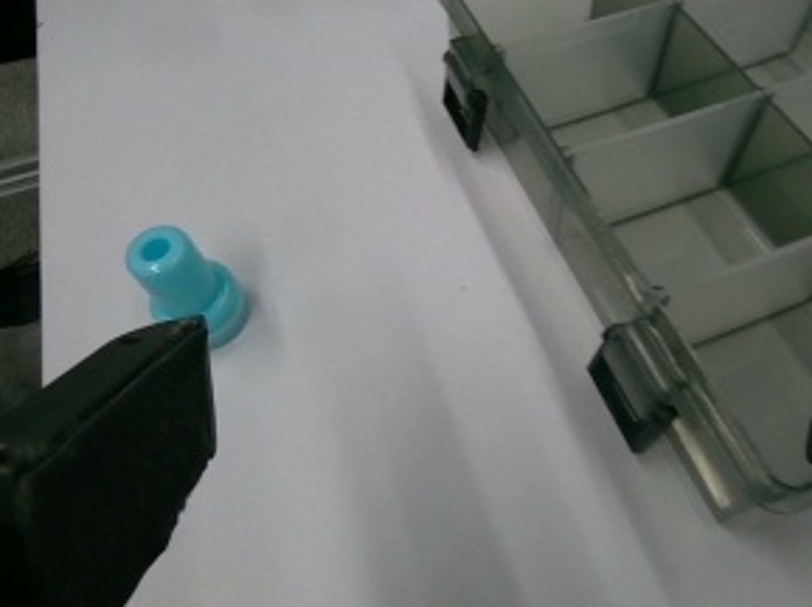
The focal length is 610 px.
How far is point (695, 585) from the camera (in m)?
0.147
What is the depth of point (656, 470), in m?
0.162
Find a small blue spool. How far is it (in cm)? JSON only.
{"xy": [189, 285], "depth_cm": 16.9}
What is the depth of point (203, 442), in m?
0.086
